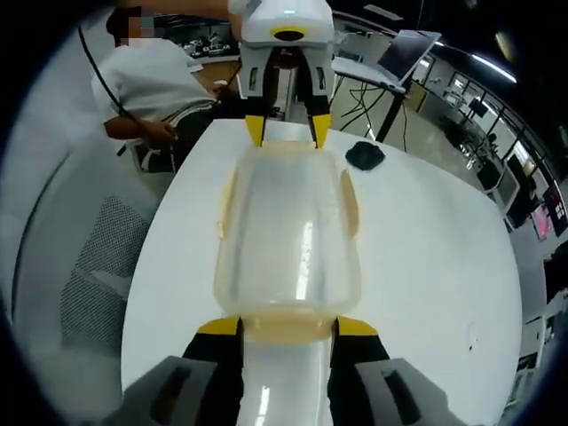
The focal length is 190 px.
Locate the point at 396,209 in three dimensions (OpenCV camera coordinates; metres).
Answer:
(0.203, -0.030, 0.296)

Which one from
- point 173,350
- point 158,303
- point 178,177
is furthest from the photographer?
point 178,177

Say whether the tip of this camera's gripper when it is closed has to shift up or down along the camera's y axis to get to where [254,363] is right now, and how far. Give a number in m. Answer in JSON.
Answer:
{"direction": "down", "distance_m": 0.098}

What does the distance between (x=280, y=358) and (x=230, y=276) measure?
0.11m

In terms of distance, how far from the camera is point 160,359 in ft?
0.48

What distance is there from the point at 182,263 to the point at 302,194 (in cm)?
17.5

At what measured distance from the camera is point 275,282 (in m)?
0.17

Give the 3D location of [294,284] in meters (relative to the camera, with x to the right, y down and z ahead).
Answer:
(0.009, 0.056, 0.175)

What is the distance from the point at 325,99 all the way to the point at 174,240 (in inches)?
10.24

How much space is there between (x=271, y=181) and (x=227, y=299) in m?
0.14

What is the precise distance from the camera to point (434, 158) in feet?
5.55

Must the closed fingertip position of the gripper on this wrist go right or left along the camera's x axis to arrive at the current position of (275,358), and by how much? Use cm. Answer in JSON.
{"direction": "left", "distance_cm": 2.1}

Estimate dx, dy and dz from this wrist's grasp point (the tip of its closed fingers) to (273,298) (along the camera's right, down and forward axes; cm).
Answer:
(-2.1, 1.3, 3.9)

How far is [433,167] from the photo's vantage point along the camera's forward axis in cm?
40.5

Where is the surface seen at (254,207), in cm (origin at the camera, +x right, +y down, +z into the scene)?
(-3.5, -2.2, 21.1)

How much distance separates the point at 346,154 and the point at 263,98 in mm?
232

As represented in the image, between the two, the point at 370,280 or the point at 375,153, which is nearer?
the point at 370,280

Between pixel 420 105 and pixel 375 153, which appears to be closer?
pixel 375 153

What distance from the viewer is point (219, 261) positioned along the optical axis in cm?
21.4

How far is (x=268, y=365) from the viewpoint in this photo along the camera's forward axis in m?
0.17

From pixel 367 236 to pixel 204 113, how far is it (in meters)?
0.69

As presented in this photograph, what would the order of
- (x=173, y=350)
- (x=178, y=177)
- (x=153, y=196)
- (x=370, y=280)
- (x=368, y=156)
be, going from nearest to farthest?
(x=173, y=350) → (x=370, y=280) → (x=153, y=196) → (x=178, y=177) → (x=368, y=156)

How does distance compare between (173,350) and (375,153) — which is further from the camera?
(375,153)

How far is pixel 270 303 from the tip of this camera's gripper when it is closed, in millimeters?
48

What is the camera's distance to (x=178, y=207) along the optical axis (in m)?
0.26

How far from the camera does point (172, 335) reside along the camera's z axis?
0.17m

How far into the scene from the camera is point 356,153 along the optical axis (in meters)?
0.33
